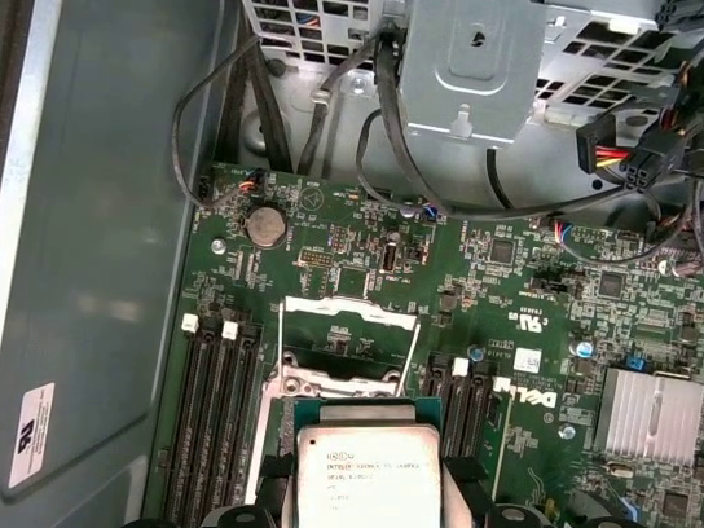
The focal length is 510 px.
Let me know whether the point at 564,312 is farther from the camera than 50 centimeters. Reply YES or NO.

NO

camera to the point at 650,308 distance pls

26.7 centimeters

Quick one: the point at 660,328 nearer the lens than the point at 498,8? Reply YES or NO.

NO

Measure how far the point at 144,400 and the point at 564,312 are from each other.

21.9 centimeters

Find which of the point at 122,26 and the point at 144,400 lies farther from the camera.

the point at 144,400

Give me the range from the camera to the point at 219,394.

26.4 centimeters

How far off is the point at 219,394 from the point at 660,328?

23.2 centimeters

